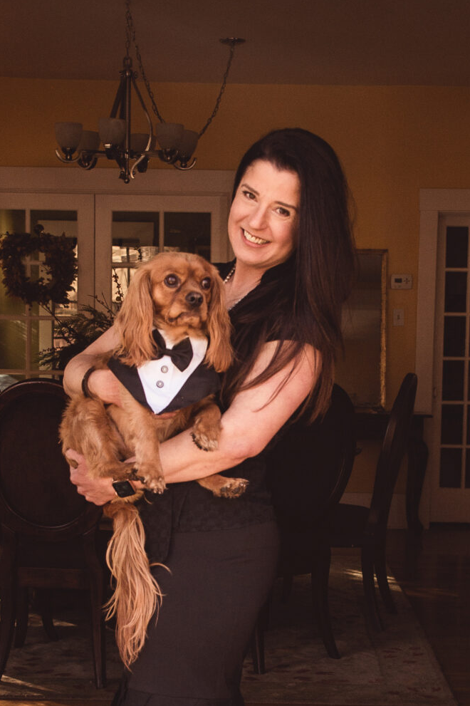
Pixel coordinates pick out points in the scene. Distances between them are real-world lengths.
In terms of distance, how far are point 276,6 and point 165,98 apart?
159cm

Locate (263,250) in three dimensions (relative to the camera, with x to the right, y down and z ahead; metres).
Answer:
(0.06, -0.20, 1.45)

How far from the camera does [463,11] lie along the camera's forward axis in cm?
417

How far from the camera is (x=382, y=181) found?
560cm

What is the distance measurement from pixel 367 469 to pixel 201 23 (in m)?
3.26

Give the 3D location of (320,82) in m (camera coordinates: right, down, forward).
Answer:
(0.62, -1.96, 5.51)

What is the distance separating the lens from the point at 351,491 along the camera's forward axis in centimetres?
565

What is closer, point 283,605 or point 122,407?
point 122,407

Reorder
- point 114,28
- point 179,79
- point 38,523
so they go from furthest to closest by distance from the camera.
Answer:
point 179,79 > point 114,28 > point 38,523

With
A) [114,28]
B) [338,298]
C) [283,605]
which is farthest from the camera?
[114,28]

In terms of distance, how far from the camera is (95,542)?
2796mm

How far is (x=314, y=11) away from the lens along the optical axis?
4.21 meters

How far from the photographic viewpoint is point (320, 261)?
1.36m

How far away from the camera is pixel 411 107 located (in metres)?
5.57

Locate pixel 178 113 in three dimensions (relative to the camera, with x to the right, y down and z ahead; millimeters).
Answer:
(-415, -1752, 5559)

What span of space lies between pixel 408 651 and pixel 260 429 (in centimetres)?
232

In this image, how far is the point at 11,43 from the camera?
4810 millimetres

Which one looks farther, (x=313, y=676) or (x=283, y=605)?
(x=283, y=605)

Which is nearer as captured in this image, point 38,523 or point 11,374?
point 38,523

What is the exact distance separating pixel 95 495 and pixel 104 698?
5.48ft

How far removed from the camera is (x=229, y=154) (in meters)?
5.58

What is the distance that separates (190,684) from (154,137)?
3.34m

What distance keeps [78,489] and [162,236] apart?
14.0ft
